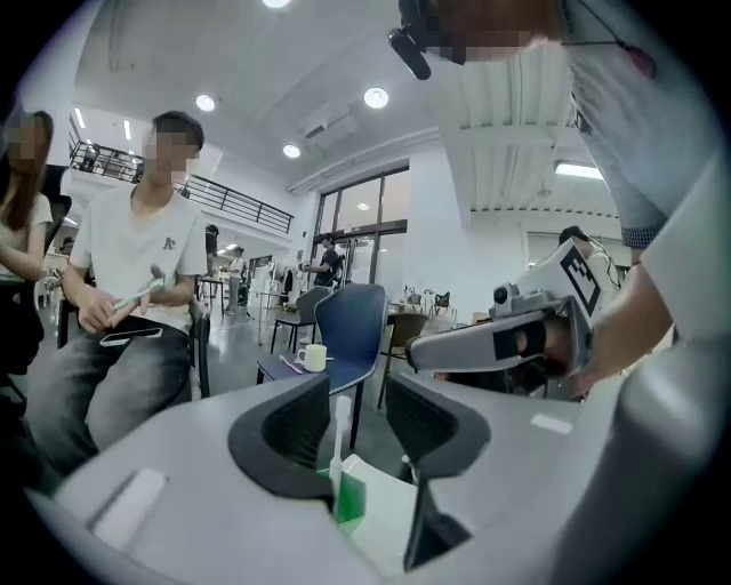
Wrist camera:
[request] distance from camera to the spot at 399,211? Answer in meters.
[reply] about 4.27 metres
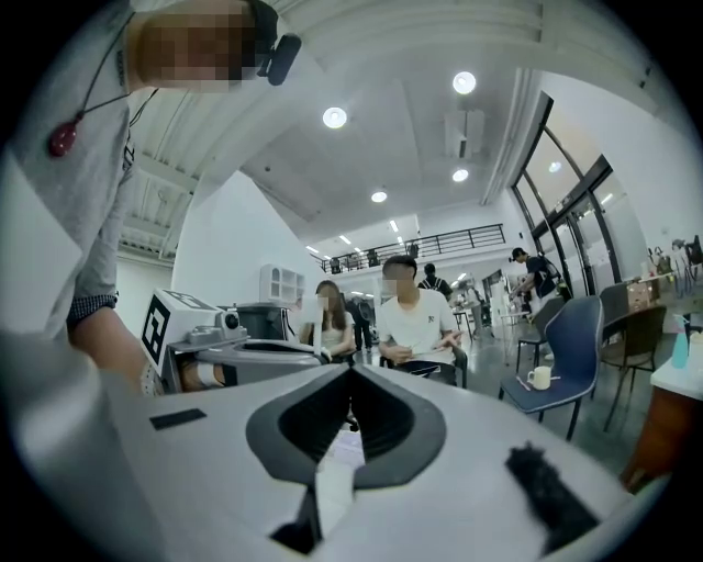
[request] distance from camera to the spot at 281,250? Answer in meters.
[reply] about 3.39 metres
